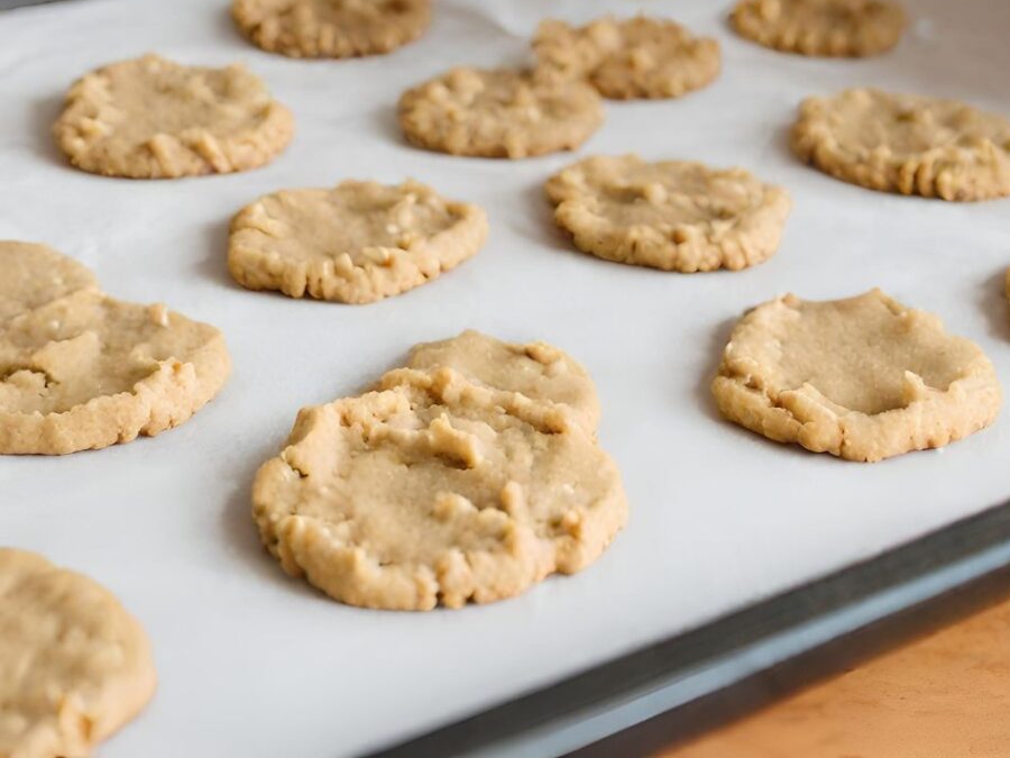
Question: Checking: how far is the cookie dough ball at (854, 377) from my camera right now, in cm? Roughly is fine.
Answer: 56 cm

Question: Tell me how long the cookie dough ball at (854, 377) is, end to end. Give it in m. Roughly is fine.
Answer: 0.06 m

